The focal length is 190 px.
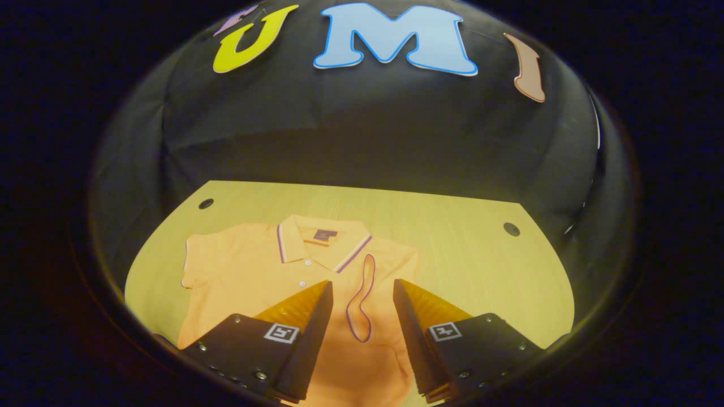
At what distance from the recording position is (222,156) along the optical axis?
1.406 feet

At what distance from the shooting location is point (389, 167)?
424 millimetres

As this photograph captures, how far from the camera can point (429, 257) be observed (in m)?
0.29

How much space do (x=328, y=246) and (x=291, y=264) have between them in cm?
7.1

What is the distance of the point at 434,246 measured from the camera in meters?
0.31

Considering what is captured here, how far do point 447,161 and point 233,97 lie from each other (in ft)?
1.99

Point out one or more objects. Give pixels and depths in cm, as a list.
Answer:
- wooden table (452,225): 35.8 cm
- orange polo shirt (254,277): 22.7 cm

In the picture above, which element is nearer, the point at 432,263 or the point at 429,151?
the point at 432,263

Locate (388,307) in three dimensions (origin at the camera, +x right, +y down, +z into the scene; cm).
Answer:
(3.5, 14.9, 20.6)

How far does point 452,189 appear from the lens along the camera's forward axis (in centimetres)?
44.4

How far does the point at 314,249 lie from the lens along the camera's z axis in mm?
287

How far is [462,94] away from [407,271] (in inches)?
16.65

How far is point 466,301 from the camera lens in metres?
0.21

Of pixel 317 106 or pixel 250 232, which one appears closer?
pixel 250 232

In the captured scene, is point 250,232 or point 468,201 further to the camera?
point 468,201

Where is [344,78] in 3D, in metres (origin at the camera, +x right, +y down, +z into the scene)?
(-0.038, -0.311, 0.285)

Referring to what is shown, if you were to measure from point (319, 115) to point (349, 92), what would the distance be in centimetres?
8.8

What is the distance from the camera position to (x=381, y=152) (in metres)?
0.40
